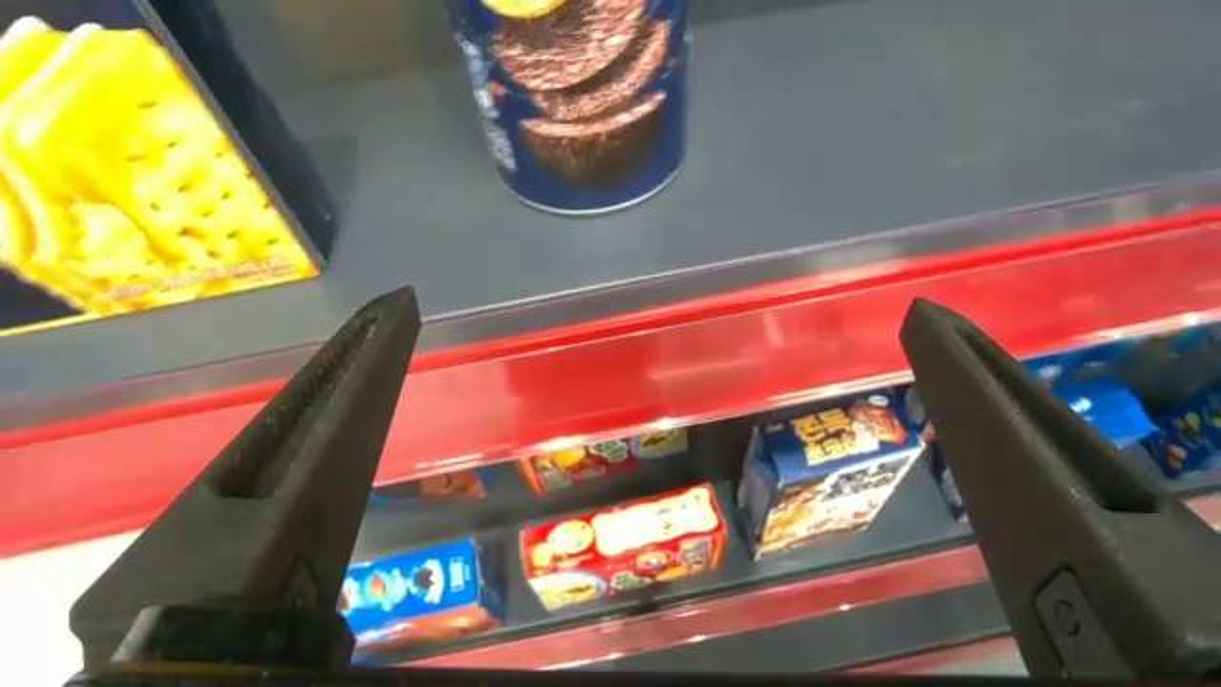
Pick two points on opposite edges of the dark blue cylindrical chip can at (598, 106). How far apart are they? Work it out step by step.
True size ≈ 5.9 cm
Opposite edges: (479, 106), (685, 106)
Size in the image = 685 - 479 = 206 px
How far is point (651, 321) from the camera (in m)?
0.180
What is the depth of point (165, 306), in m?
0.191
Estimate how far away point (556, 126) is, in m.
0.169
